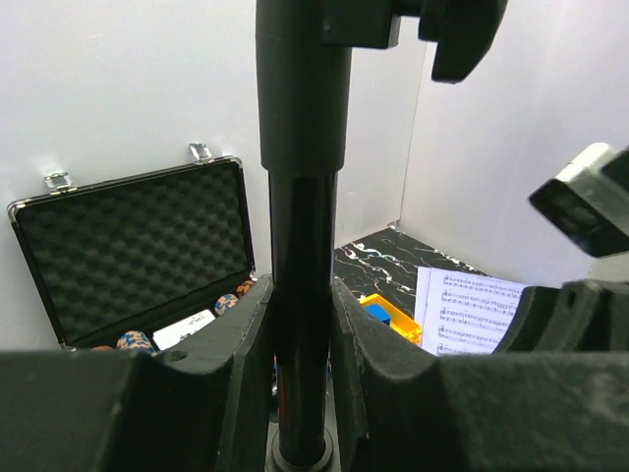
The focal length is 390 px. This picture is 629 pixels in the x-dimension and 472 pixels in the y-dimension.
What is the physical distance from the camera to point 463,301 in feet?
2.153

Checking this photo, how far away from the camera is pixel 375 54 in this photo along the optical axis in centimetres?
69.1

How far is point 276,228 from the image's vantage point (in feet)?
0.352

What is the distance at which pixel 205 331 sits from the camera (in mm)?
90

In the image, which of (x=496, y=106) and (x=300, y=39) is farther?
(x=496, y=106)

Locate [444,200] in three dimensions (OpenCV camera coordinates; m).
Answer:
(0.289, -0.082, 0.808)

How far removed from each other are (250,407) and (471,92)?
752 millimetres

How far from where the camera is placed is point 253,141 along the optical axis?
1.988 feet

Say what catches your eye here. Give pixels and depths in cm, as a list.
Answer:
- open hard case [138, 246]: 53.3 cm
- round poker chips [133, 341]: 51.2 cm

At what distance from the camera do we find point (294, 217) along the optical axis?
0.102m

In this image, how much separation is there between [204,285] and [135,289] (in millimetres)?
110

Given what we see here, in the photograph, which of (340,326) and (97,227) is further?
(97,227)

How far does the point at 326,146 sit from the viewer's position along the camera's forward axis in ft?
0.305

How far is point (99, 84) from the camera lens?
45.2 cm

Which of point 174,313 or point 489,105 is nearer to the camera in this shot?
point 174,313

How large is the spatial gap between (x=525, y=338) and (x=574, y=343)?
0.045m

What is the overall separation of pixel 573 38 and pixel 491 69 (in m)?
0.124

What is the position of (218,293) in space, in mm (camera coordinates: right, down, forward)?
(-142, 87, 620)
